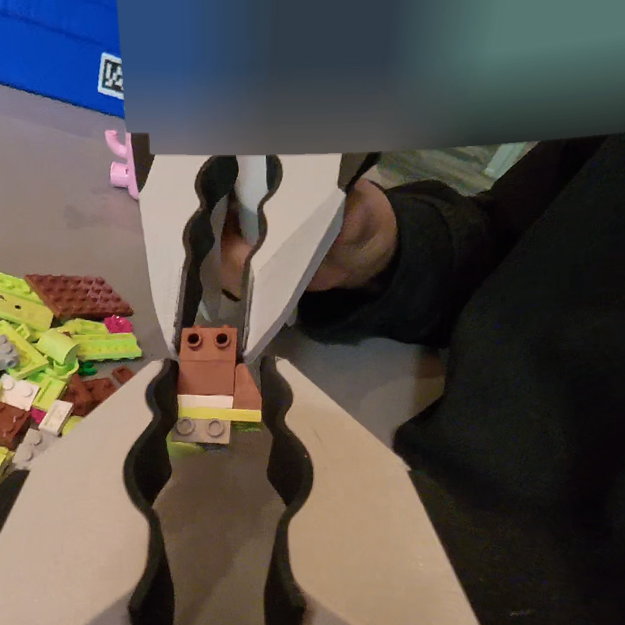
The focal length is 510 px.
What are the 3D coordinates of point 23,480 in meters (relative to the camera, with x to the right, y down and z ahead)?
(-0.051, 0.030, 0.079)

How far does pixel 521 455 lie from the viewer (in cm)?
23.6

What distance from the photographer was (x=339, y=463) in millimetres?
94

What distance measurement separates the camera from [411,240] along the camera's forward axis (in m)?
0.337

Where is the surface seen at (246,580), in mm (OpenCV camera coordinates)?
(-26, 104, 181)

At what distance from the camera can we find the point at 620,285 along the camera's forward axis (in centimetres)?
24.1

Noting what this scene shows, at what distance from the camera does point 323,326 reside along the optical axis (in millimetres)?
339

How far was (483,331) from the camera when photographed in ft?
0.964

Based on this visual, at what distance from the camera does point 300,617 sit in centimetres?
6.4

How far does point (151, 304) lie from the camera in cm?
29.4

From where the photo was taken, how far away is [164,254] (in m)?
0.158
